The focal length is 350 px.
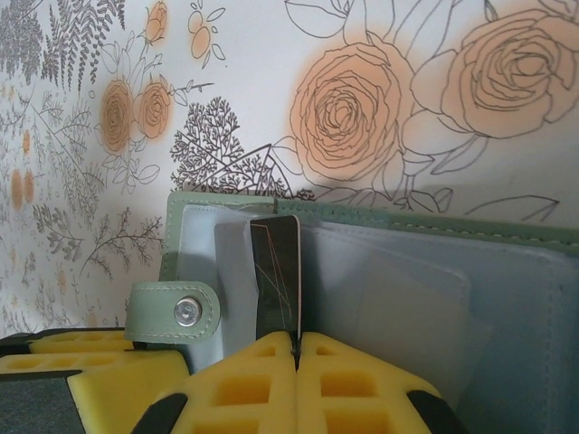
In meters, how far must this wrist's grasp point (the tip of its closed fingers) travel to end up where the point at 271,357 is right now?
0.018

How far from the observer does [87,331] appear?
0.518ft

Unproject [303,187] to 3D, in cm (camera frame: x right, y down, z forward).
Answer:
(0.4, -0.9, 11.1)

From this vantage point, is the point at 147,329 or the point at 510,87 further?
the point at 147,329

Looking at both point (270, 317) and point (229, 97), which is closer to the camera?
point (270, 317)

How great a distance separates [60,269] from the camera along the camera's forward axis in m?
0.261

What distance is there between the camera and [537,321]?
0.068 meters

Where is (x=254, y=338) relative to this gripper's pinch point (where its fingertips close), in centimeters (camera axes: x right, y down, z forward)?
(-1.3, 0.4, 2.1)

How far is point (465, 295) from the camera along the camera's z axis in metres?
0.077

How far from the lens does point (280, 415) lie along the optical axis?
0.056 meters

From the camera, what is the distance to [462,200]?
3.20 inches

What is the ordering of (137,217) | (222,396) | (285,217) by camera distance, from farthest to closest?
(137,217) → (285,217) → (222,396)

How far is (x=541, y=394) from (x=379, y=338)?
0.034m

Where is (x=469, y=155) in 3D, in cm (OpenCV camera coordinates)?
(4.0, -1.4, 8.0)

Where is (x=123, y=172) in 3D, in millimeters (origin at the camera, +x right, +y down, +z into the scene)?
(-91, -24, 189)

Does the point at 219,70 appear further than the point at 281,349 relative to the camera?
Yes

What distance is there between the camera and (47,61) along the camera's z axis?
26.2 cm

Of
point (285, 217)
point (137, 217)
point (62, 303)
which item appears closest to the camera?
point (285, 217)

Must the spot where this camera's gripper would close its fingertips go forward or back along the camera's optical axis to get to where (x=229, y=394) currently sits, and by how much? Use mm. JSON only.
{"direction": "back", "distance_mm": 23}

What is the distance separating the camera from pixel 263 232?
0.339ft

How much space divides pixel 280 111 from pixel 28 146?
0.954 ft

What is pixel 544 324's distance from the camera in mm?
68

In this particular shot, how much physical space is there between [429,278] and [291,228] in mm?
37

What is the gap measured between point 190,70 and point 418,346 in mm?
133

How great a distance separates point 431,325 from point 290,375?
0.036 m

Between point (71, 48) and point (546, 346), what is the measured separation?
291mm

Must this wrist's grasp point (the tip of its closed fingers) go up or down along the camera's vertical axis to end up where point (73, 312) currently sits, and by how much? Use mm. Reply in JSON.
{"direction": "down", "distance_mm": 32}
